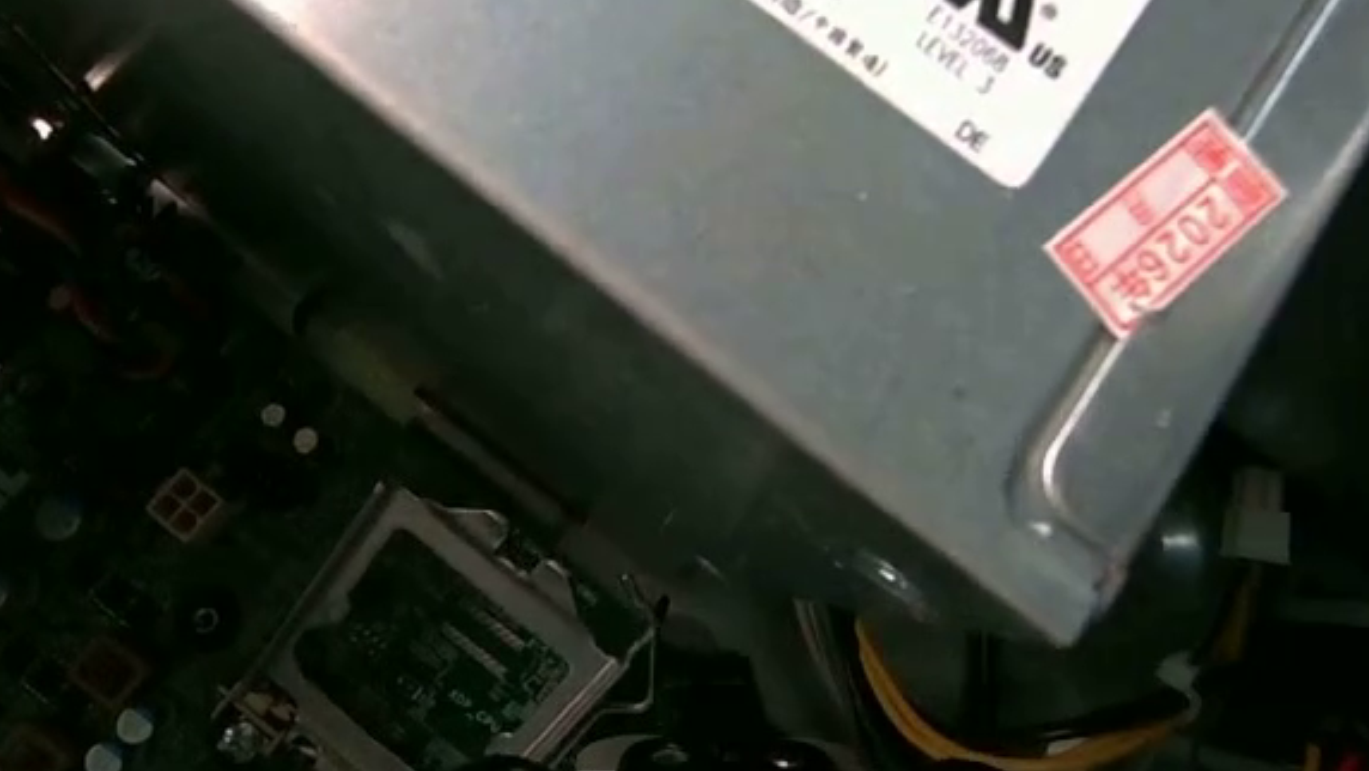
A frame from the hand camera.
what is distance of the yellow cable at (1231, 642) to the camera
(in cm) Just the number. 19.1
